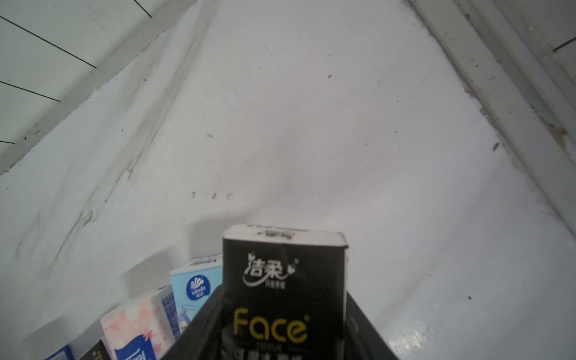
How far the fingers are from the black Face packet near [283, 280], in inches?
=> 1.3 inches
